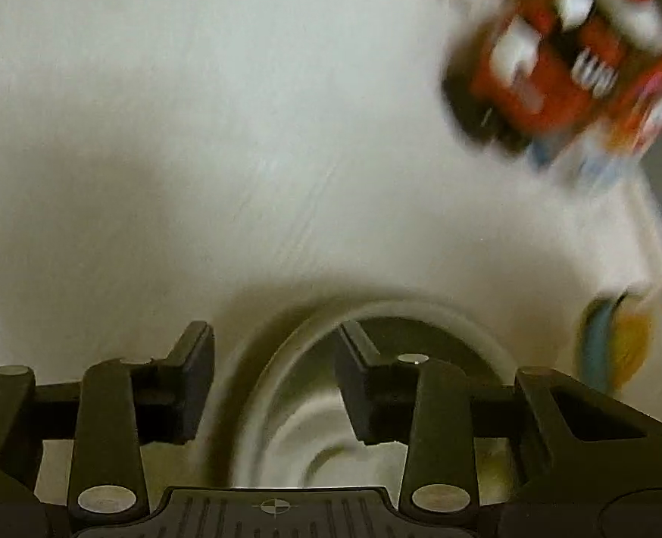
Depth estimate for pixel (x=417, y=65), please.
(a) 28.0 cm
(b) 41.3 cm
b
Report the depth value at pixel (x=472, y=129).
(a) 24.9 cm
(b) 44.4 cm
b
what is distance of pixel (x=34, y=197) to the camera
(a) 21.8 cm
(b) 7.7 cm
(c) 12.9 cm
a
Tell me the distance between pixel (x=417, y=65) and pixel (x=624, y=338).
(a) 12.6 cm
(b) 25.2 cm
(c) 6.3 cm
b
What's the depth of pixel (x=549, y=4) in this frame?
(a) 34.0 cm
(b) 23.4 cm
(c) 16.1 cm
a
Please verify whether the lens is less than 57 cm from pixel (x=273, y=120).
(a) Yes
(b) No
a
